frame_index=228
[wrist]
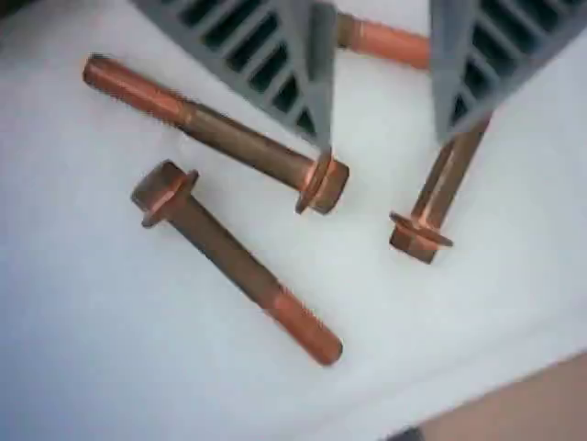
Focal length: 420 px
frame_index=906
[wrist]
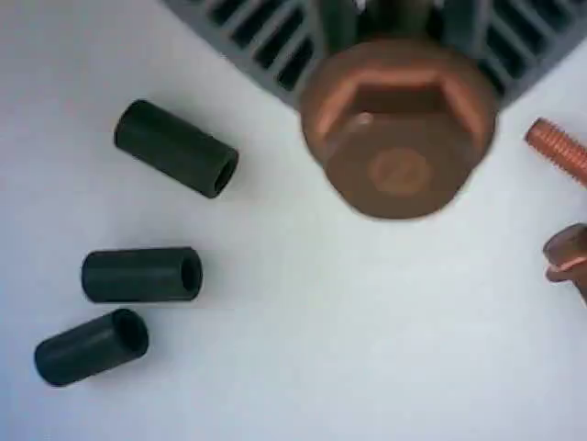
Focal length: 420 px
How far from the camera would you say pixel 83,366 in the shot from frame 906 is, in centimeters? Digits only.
20.5
